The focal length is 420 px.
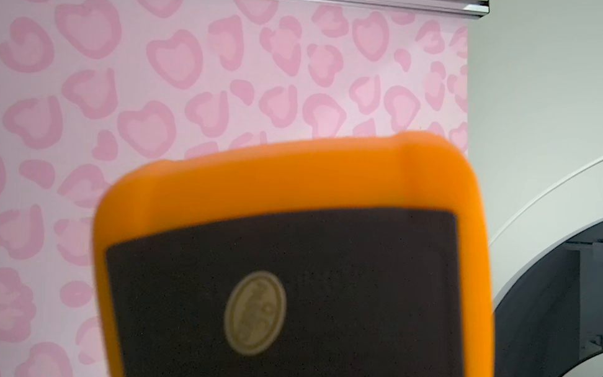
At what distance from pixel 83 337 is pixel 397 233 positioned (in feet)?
1.98

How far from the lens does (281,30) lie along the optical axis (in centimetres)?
67.1

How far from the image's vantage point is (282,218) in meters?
0.06

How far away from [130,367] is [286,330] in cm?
2.5

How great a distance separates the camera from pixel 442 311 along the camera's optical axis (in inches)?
2.35

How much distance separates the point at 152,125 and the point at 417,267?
580 millimetres

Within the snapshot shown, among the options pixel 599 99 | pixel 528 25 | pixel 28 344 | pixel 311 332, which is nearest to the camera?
pixel 311 332

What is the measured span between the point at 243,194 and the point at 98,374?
608 millimetres

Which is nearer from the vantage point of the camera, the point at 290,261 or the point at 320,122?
the point at 290,261

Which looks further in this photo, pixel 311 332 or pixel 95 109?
pixel 95 109

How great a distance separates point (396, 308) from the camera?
0.198 ft

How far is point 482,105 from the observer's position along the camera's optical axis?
80.7cm

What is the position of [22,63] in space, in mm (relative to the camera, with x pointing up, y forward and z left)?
(131, 537, 326)

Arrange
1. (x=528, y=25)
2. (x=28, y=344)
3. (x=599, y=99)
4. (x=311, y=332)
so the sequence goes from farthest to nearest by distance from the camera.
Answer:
(x=528, y=25)
(x=599, y=99)
(x=28, y=344)
(x=311, y=332)

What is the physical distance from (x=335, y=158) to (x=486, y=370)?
0.126ft

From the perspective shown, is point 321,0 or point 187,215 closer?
point 187,215

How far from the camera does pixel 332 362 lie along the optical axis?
0.198 ft

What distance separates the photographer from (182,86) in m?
0.61

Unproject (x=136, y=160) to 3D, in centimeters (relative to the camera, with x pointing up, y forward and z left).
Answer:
(3.0, 58.4, 21.8)

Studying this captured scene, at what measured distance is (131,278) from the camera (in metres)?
0.06

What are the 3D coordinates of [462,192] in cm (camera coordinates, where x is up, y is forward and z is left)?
(-0.1, 6.1, -2.4)

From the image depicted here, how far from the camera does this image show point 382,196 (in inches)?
2.43
